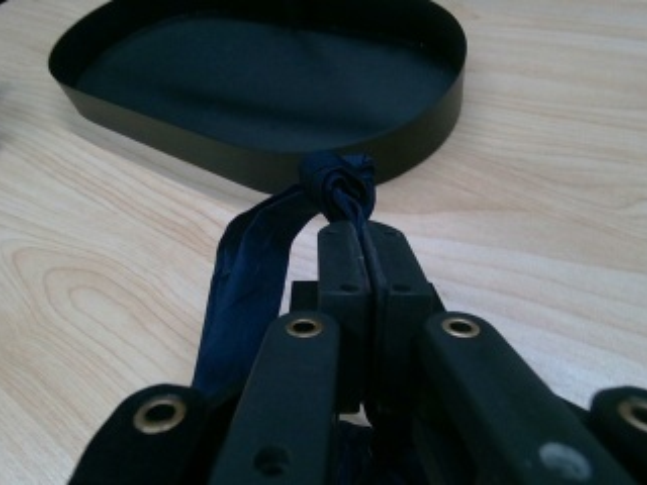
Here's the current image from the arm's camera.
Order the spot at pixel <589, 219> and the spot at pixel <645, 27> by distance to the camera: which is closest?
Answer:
the spot at pixel <589, 219>
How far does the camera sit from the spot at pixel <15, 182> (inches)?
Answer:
about 10.5 inches
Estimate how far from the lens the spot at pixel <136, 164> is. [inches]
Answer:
about 10.1 inches
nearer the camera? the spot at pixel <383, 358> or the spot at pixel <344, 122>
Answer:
the spot at pixel <383, 358>
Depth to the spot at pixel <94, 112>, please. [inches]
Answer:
about 10.9 inches
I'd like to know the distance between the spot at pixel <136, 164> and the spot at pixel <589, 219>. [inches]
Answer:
about 9.3 inches
